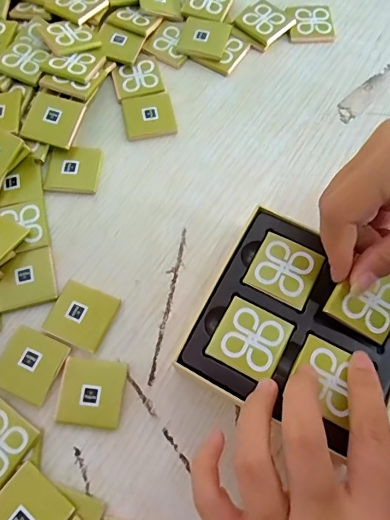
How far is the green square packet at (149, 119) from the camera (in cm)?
30.8
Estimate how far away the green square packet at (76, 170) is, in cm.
29.0
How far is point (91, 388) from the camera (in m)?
0.23
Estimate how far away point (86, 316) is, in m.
0.25
